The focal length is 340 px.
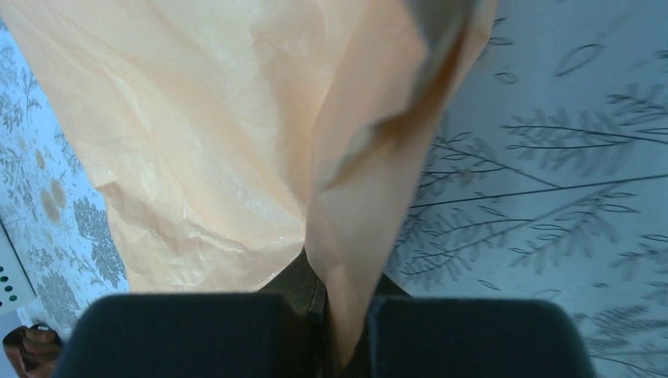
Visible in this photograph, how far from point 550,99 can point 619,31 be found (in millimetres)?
22

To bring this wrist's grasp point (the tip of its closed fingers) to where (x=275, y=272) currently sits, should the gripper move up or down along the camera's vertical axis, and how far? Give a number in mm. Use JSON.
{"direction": "down", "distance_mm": 26}

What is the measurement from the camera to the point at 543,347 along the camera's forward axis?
0.030 m

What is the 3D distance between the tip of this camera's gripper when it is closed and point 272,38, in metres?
0.093

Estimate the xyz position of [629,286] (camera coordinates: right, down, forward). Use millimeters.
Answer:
(89, 28, 102)

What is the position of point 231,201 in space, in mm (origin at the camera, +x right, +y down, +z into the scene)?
(-61, 5, 196)

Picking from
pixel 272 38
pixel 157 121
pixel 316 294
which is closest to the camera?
pixel 316 294

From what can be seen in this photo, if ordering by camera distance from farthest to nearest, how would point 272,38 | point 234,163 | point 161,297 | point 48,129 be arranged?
point 48,129, point 234,163, point 272,38, point 161,297

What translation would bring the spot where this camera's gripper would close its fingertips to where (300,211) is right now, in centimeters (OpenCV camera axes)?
(-1.7, -0.9, 1.7)

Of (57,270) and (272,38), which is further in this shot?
(57,270)

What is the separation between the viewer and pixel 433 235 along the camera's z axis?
0.132 meters

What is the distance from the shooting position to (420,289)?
0.142 m

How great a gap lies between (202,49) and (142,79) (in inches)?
2.44

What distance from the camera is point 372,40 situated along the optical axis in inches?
4.78

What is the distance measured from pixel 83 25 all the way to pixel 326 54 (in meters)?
0.189

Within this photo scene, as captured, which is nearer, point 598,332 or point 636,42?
point 636,42

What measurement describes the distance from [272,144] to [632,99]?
0.135 metres

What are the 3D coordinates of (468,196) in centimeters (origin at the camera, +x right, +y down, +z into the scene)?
(4.7, 0.1, 12.1)

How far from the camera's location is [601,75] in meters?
0.092

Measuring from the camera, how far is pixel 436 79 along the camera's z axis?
0.362ft

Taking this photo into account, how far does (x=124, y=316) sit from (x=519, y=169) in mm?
112

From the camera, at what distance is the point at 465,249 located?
127 mm

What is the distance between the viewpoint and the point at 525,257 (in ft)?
0.381

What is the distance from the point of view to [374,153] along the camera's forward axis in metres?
0.122

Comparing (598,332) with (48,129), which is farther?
(48,129)

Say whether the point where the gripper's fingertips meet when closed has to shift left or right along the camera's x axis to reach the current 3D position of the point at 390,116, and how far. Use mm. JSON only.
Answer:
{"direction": "right", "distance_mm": 19}

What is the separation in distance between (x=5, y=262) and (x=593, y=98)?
0.672 meters
